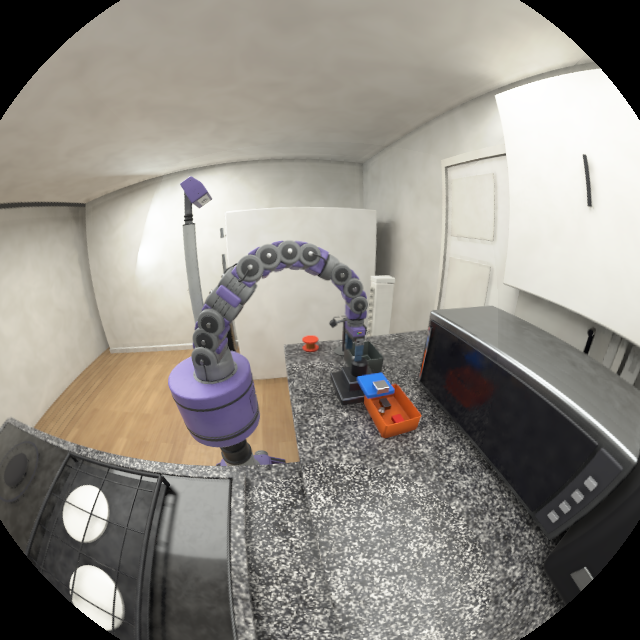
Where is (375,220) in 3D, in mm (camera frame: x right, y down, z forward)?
(568, -1019, 2128)

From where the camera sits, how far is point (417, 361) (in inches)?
44.19

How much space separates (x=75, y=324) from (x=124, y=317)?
0.985 meters

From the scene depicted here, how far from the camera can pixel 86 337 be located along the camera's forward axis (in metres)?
2.418

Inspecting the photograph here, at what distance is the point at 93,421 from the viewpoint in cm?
144.9

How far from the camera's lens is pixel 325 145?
2116mm

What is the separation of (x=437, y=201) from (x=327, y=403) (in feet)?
5.650

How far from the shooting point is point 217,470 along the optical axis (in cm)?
56.3

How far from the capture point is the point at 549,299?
1.873 feet

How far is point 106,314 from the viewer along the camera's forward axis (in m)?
2.692

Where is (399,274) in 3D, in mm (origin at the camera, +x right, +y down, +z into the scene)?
(852, -488, 2304)

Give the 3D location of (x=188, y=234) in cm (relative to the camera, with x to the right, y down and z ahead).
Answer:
(-48.5, -31.6, 70.1)

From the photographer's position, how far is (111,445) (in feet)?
4.187

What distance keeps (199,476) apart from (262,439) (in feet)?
4.383

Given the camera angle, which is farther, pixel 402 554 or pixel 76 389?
pixel 76 389

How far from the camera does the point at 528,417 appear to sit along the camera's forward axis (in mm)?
369

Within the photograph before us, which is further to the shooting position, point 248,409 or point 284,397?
point 284,397

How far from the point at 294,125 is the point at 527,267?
216.4cm

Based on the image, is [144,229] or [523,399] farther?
[144,229]

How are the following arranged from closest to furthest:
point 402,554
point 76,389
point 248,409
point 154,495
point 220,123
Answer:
point 402,554 → point 154,495 → point 248,409 → point 220,123 → point 76,389

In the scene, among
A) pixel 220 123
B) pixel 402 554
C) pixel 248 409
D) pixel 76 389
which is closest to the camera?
pixel 402 554

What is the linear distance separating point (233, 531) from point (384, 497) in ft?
1.333

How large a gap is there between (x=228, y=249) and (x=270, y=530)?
6.924ft
